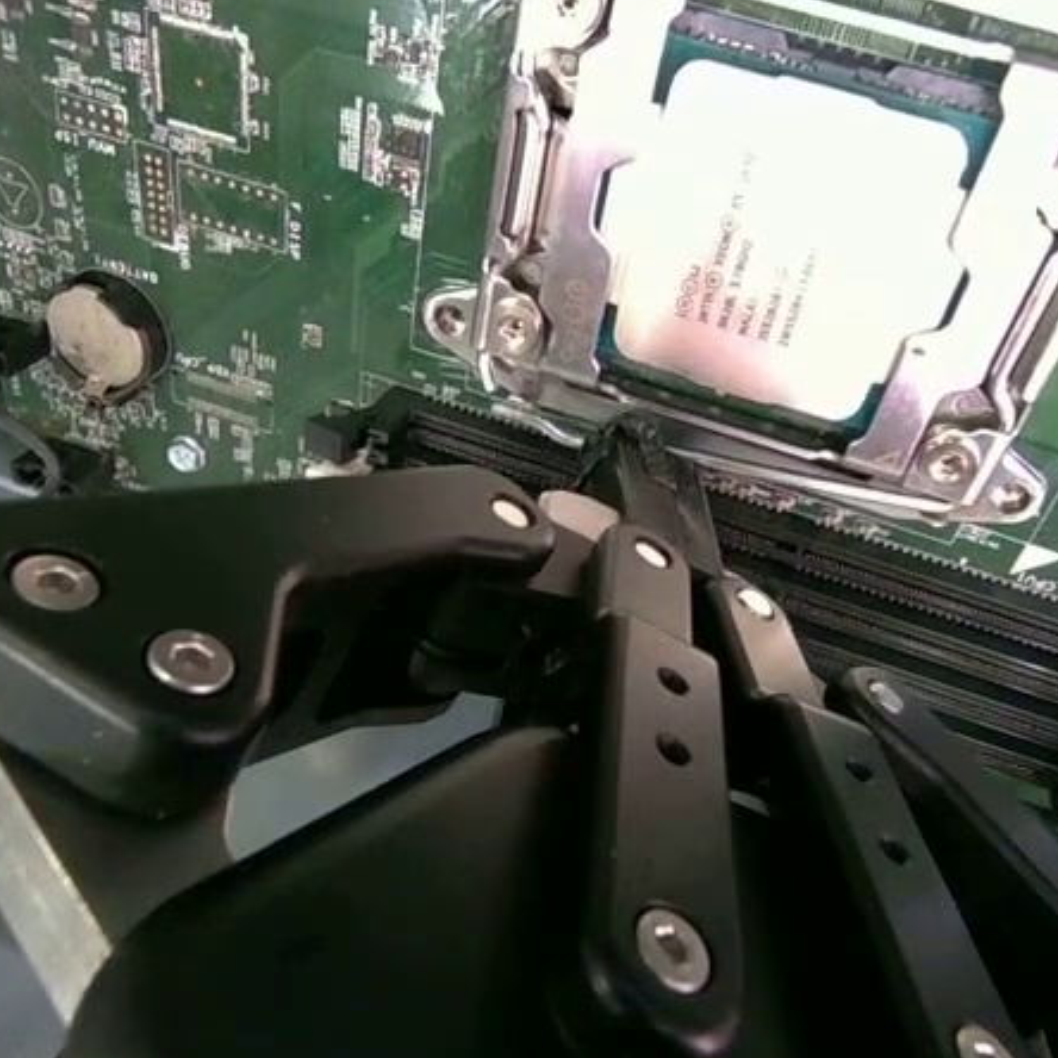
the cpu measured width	5 centimeters
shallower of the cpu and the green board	the cpu
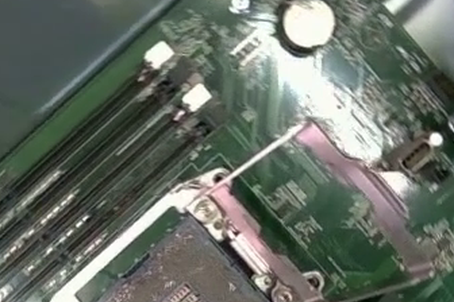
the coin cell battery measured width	2 centimeters
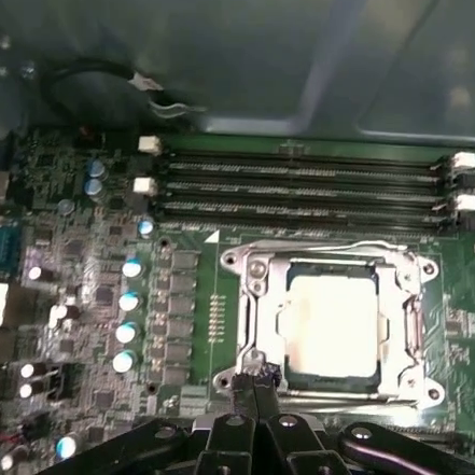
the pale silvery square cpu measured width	4 centimeters
